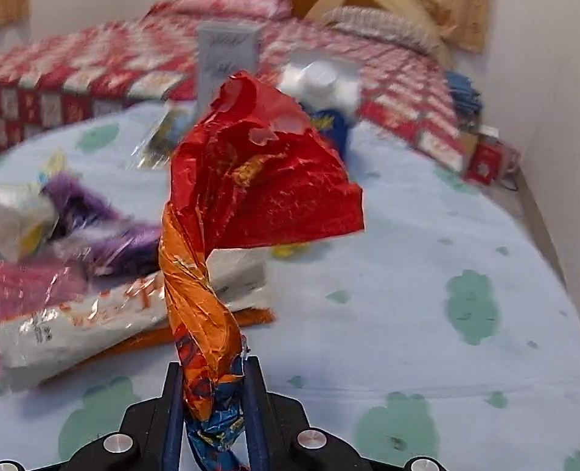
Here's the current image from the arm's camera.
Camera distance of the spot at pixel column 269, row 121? about 5.4 inches
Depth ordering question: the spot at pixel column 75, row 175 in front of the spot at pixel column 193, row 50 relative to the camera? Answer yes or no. yes
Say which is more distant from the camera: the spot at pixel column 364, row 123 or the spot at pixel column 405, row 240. the spot at pixel column 364, row 123
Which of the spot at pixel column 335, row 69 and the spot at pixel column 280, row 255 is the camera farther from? the spot at pixel column 335, row 69
